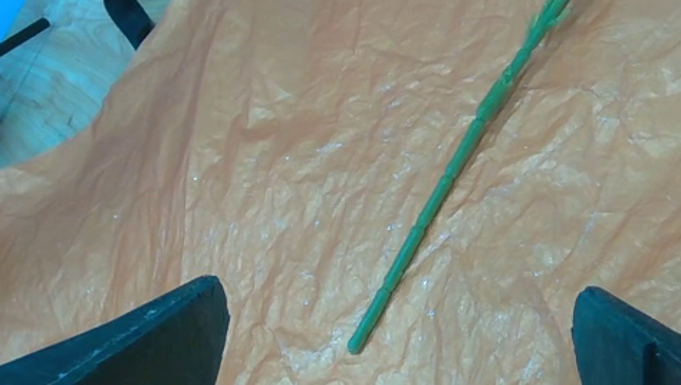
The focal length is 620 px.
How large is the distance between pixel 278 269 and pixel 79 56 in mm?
340

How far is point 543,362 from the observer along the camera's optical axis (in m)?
0.22

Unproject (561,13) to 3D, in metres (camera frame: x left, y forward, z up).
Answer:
(-0.099, 0.268, 0.080)

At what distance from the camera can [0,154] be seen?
59.2 centimetres

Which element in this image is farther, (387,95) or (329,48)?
(329,48)

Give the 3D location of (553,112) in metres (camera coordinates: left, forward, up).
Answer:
(-0.092, 0.256, 0.034)

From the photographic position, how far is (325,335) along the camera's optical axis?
0.29m

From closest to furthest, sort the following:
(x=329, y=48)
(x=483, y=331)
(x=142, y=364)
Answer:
(x=142, y=364) < (x=483, y=331) < (x=329, y=48)

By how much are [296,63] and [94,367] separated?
290mm

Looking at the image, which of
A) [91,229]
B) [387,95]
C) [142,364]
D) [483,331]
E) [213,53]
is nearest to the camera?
[142,364]

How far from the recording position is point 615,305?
115mm

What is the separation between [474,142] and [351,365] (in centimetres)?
11.5

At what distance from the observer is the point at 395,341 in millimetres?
267

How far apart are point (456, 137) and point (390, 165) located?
37 mm

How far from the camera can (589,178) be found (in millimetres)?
235

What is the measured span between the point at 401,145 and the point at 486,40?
0.211 ft

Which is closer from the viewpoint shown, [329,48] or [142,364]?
[142,364]

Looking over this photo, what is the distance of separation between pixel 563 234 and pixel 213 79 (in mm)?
250

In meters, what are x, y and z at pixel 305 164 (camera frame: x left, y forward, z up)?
(0.017, 0.336, 0.015)

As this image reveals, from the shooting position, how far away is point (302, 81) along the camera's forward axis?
0.36m

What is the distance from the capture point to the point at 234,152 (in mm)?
372

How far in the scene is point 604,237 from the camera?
0.731ft

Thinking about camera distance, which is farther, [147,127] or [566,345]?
[147,127]
